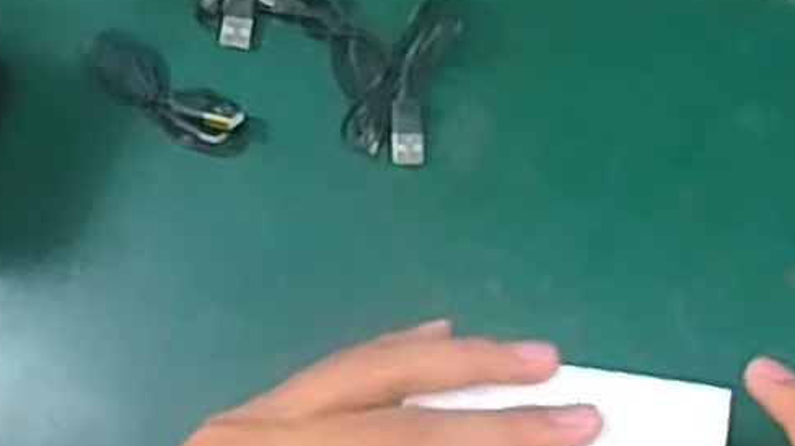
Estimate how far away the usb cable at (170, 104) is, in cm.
52.9
